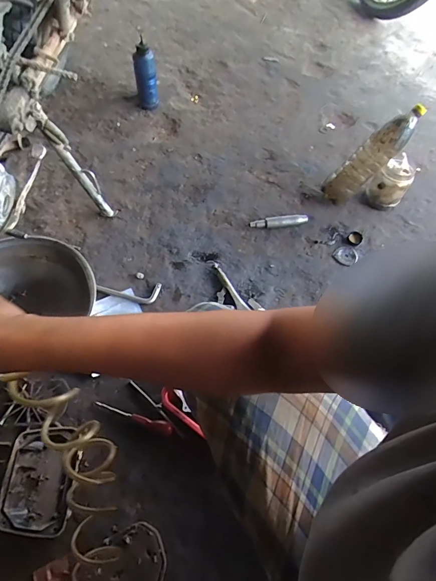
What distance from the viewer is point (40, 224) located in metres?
1.076

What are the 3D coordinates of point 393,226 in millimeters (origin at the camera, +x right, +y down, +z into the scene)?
(523, -192, 1101)

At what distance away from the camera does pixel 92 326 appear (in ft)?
1.216

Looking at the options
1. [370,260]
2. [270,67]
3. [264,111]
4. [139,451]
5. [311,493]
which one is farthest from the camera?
[270,67]

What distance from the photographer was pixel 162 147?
4.129 ft

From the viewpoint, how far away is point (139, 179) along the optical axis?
46.34 inches

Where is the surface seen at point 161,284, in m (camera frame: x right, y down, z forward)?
(-0.149, -0.016, 0.968)

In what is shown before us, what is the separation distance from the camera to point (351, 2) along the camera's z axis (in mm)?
1874

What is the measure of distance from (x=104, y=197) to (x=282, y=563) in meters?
0.974

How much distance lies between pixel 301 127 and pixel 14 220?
3.392 ft

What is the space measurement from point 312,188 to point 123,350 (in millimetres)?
975

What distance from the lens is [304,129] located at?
134.3cm

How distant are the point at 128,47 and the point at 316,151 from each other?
3.270ft

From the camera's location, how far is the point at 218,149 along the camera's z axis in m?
1.258

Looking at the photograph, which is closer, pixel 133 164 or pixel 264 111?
pixel 133 164

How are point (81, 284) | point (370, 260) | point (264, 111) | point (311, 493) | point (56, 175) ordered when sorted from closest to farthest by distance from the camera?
point (311, 493)
point (81, 284)
point (370, 260)
point (56, 175)
point (264, 111)

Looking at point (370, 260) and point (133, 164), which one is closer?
point (370, 260)

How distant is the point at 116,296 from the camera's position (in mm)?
948

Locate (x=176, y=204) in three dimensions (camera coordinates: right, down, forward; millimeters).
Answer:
(-128, -262, 1125)

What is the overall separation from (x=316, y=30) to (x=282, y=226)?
1.272m

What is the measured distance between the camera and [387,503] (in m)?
0.234

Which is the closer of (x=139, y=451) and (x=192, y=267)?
(x=139, y=451)

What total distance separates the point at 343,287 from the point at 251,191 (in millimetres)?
423
